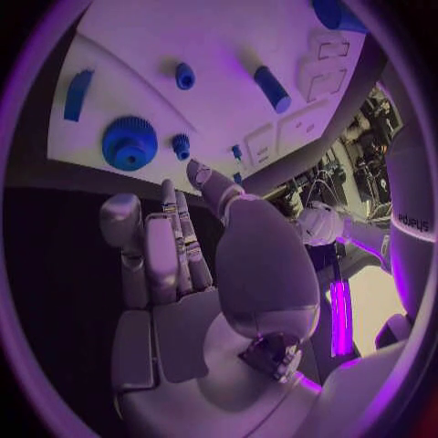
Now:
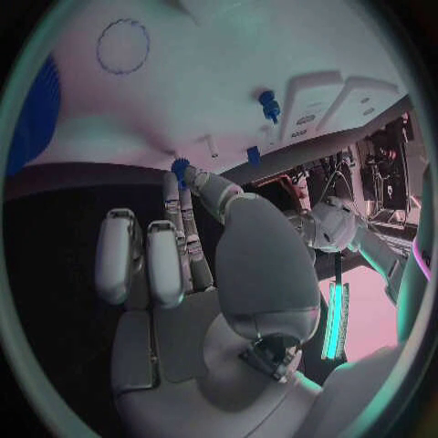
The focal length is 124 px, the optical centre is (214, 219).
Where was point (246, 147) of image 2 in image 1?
[231, 173]
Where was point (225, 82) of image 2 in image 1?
[214, 147]
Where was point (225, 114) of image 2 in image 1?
[215, 159]
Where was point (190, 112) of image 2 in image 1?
[199, 161]
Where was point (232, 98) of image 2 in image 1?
[217, 152]
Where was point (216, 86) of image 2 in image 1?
[210, 149]
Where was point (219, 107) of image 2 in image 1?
[212, 157]
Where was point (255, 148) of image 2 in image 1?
[237, 174]
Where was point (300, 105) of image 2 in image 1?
[255, 145]
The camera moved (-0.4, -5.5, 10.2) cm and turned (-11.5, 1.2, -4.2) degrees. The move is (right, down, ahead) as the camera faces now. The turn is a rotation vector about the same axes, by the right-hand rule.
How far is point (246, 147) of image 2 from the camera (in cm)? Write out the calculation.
In image 1: (231, 173)
Lens distortion: too large to triangulate
Depth by eye ≈ 18.2 cm
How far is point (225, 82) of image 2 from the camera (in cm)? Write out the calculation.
In image 1: (214, 147)
Lens distortion: too large to triangulate
Depth by eye ≈ 6.3 cm
